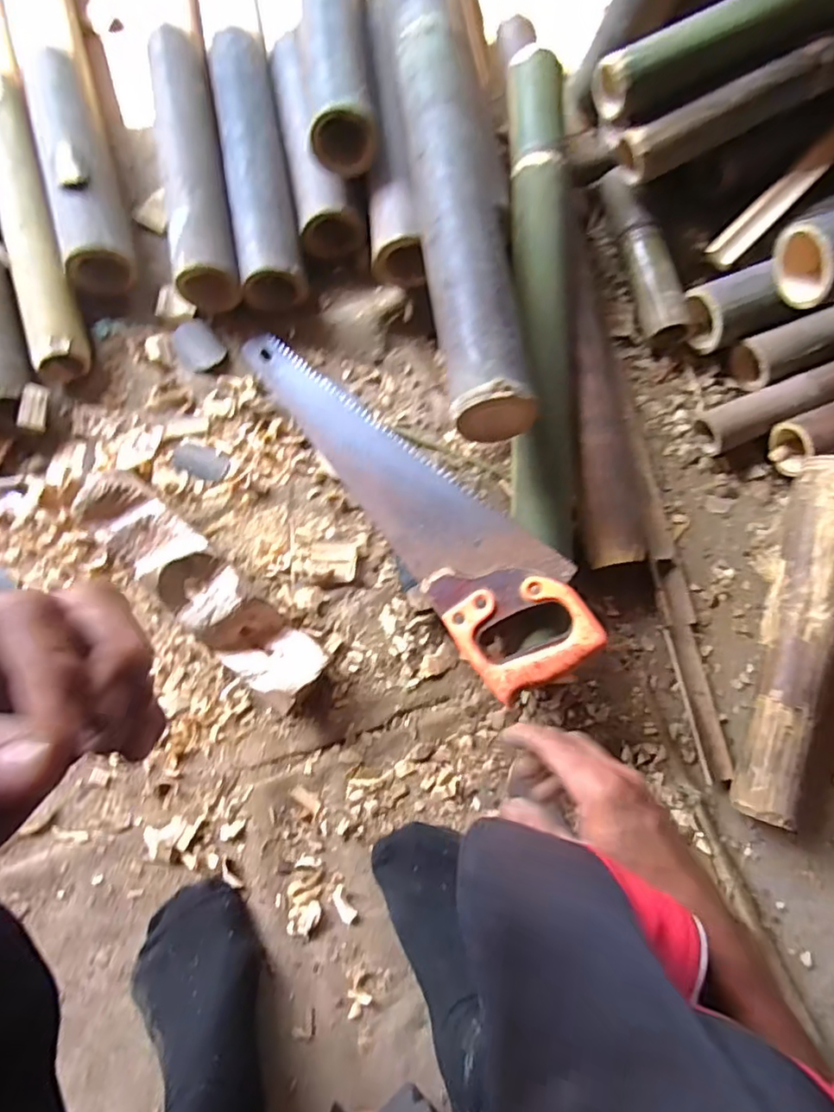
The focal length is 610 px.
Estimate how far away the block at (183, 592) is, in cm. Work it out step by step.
Edge pixels: (84, 479), (308, 687)
Real size ≈ 30.8 cm
Size in pixels = √((308 − 84)² + (687 − 479)²) = 306 px
Distance = focal length × real size ÷ size in pixels = 610 × 30.8 ÷ 306 = 61.4 cm
